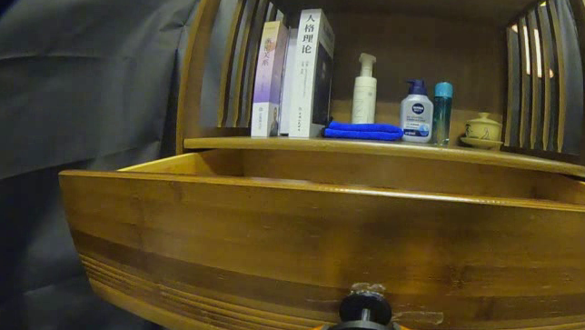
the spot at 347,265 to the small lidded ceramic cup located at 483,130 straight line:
499 mm.
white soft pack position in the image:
Not visible.
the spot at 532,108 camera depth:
398 mm.
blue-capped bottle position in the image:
417,112
